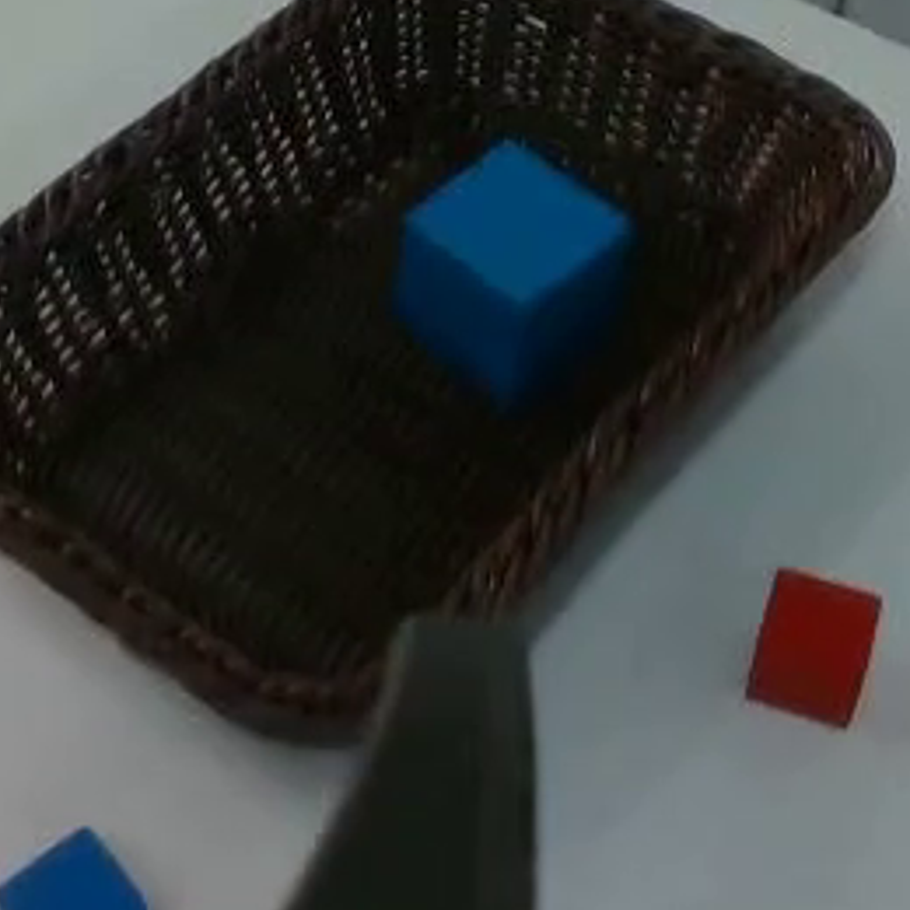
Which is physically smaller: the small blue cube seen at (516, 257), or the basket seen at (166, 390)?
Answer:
small blue cube
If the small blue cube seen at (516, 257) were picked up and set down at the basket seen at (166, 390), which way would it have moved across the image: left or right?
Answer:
left
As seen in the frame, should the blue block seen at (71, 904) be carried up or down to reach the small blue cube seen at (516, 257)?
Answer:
up
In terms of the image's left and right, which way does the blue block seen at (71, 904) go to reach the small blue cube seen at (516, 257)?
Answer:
right
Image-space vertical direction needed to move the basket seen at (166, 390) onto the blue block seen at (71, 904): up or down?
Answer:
down
